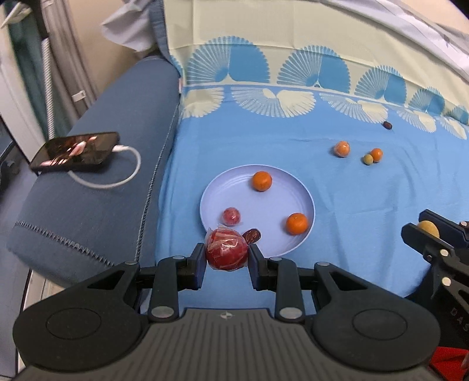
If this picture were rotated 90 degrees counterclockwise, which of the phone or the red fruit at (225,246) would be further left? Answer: The phone.
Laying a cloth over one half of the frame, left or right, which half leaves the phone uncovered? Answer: Right.
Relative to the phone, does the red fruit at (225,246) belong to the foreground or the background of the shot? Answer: The foreground.
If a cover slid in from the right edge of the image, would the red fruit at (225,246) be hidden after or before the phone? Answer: Before.
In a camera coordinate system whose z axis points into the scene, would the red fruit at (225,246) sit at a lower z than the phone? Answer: Yes.
